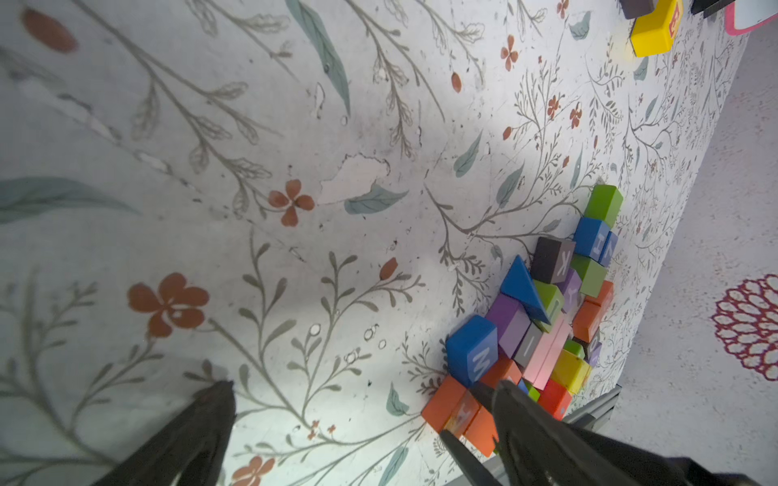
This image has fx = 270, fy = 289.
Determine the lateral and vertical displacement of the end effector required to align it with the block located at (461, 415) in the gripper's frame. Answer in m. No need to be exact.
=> right: 0.05 m / down: 0.08 m
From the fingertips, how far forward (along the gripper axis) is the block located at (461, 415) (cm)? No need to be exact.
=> 4 cm
